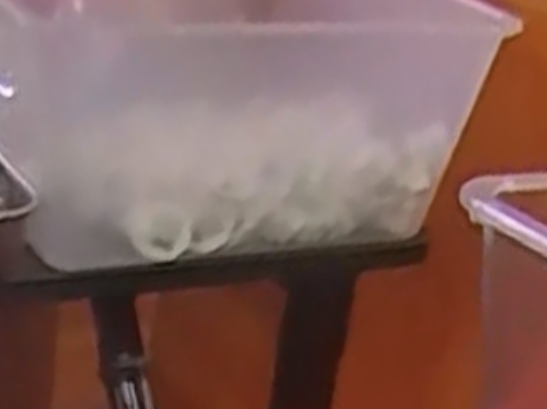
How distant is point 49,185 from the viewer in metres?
0.75

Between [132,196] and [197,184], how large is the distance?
0.121 ft

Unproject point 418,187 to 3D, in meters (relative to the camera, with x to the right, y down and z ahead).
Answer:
(0.088, -0.010, 0.792)

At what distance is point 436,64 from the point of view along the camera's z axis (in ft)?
2.48

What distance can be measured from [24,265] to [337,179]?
0.20 metres

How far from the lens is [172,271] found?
727 mm

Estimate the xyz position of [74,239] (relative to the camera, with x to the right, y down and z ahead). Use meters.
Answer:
(-0.108, 0.019, 0.700)

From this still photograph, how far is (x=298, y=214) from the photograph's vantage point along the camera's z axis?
0.75 m

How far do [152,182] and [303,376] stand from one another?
203mm

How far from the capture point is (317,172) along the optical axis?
2.520 feet

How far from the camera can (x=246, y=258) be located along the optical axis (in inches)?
29.47

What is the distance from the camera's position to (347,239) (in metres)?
0.78

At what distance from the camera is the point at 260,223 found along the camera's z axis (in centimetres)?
74.1

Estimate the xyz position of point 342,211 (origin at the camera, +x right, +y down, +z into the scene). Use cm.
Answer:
(4.1, 0.4, 77.2)

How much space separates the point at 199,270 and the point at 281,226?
5.4 cm

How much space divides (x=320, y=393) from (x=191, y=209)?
204 millimetres

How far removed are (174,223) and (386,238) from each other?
142 mm

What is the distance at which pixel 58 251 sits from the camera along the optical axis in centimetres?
69.4
